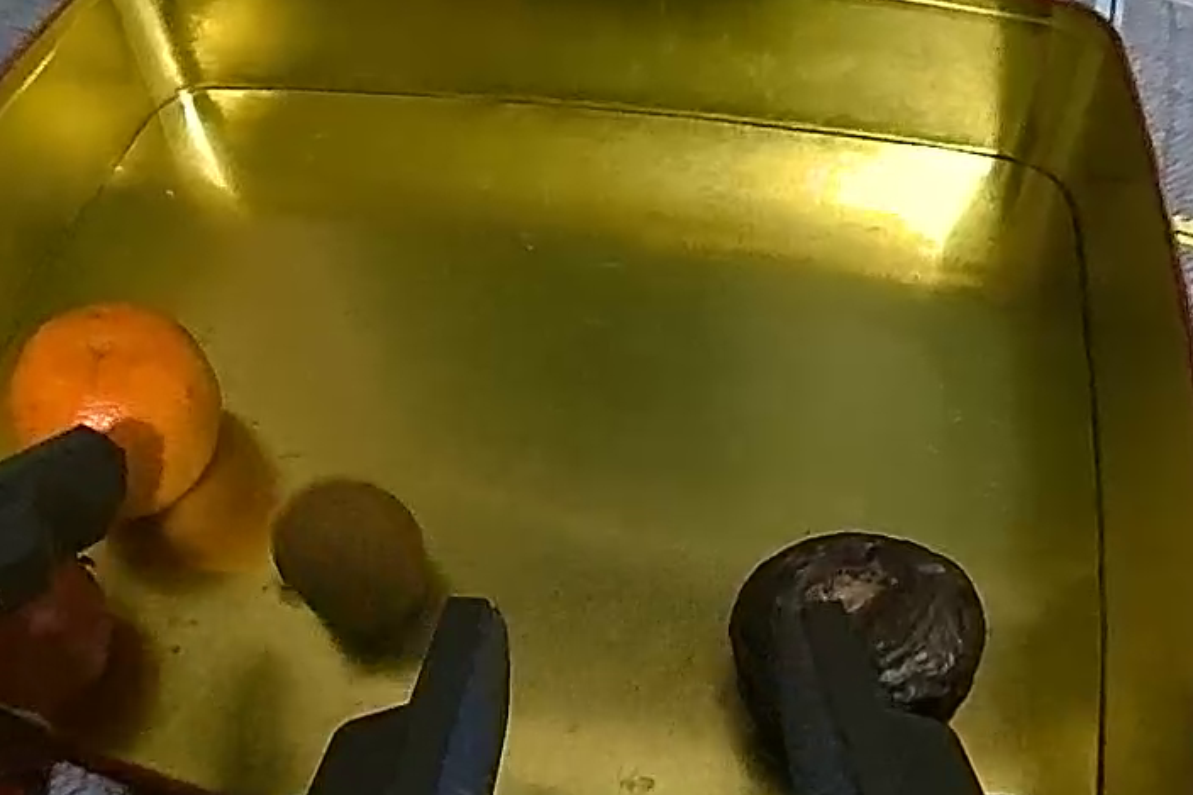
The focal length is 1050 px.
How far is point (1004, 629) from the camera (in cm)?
16.8
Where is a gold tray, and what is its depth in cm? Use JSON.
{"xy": [661, 265], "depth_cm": 21.9}
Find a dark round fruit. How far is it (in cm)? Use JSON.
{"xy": [351, 548], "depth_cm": 17.3}
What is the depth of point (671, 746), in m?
0.159
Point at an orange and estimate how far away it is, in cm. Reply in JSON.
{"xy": [124, 372], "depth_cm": 16.8}
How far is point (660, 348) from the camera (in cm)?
20.6
